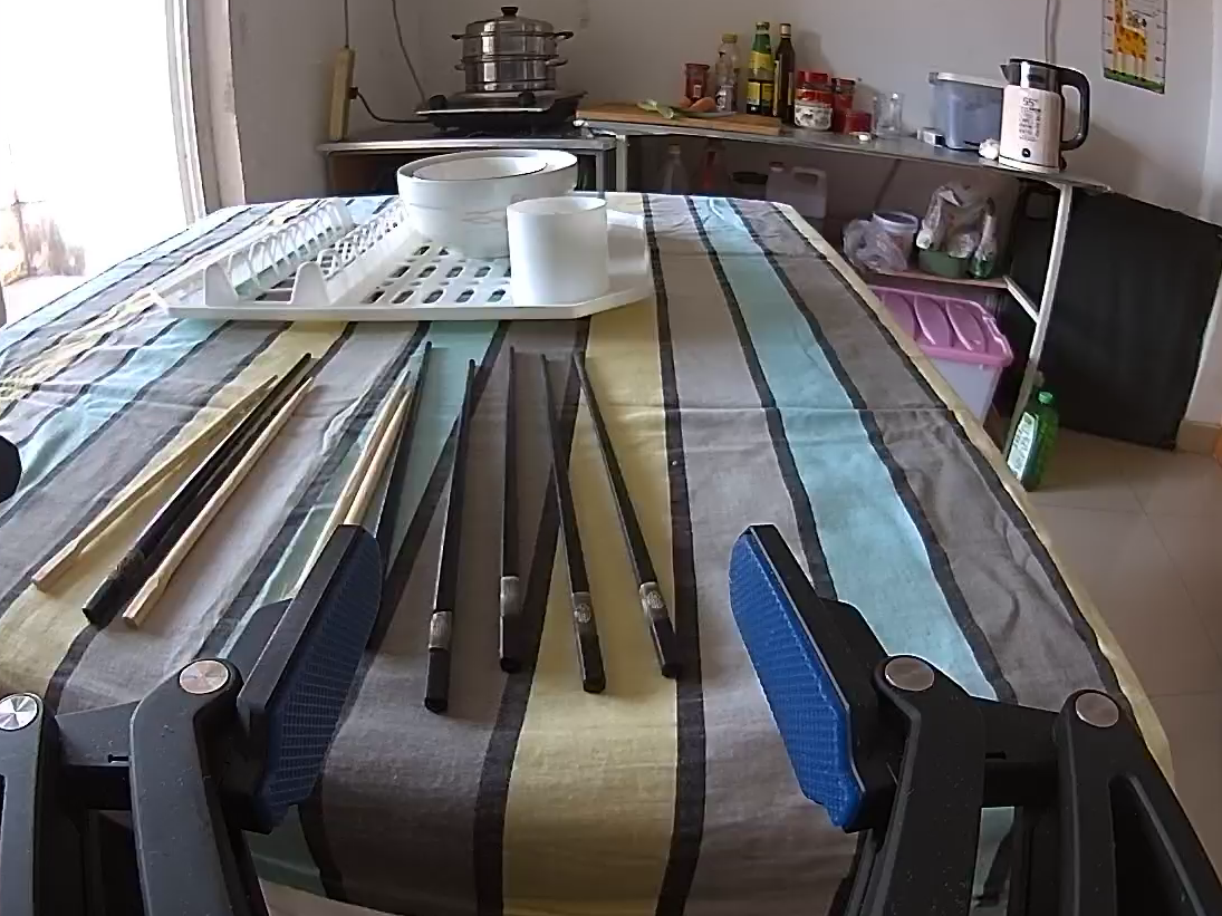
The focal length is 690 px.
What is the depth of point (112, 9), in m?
2.13
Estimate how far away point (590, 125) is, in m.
1.39
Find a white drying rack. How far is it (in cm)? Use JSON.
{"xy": [266, 279], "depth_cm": 52.2}
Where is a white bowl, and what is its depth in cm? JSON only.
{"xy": [458, 193], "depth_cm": 51.4}
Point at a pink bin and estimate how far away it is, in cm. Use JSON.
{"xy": [954, 329], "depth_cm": 138.5}
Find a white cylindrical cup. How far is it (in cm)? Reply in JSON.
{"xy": [557, 233], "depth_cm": 43.1}
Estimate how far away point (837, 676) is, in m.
0.07
